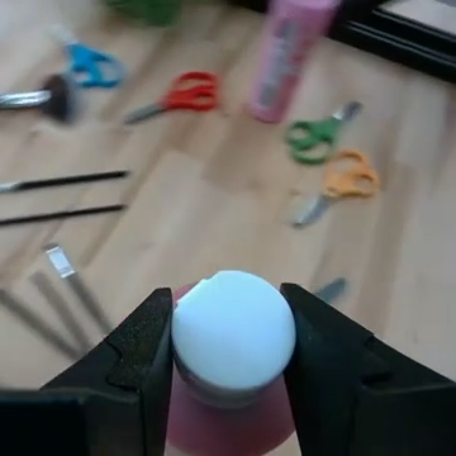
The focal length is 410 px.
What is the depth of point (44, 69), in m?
0.468
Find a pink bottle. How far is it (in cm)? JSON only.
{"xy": [299, 19], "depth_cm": 35.4}
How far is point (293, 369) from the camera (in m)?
0.085
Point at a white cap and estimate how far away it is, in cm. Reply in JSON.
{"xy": [232, 321], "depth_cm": 8.6}
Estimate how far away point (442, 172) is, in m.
0.446
